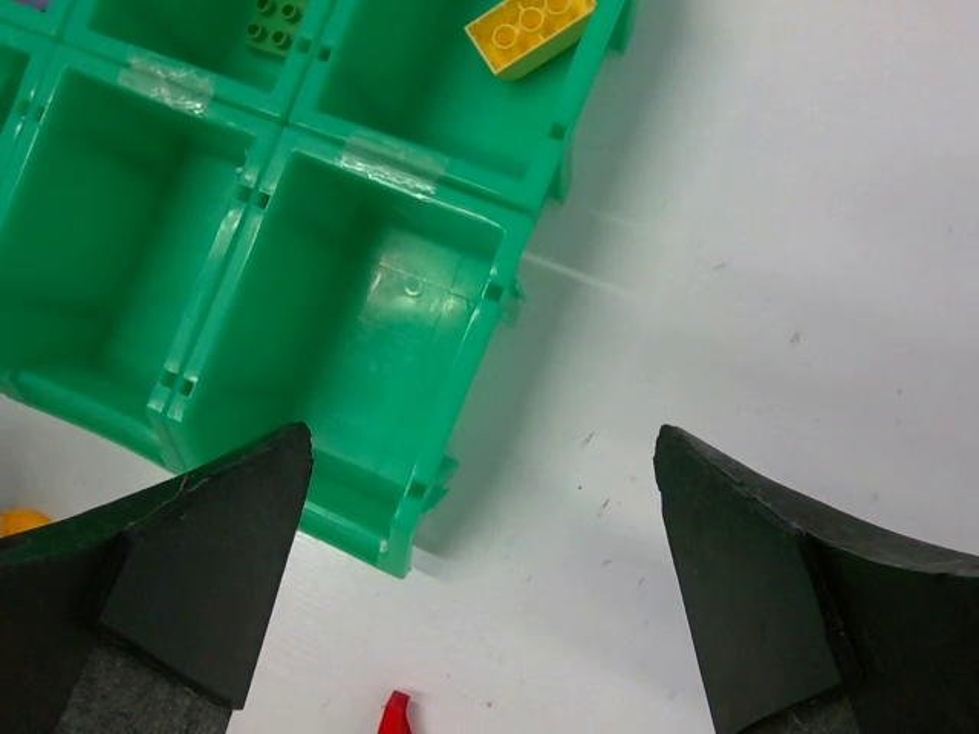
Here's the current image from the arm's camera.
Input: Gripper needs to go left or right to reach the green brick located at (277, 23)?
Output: left
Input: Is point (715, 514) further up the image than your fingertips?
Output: no
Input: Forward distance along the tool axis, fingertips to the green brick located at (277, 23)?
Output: 11.2 in
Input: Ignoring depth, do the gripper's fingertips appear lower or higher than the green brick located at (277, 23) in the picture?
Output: lower
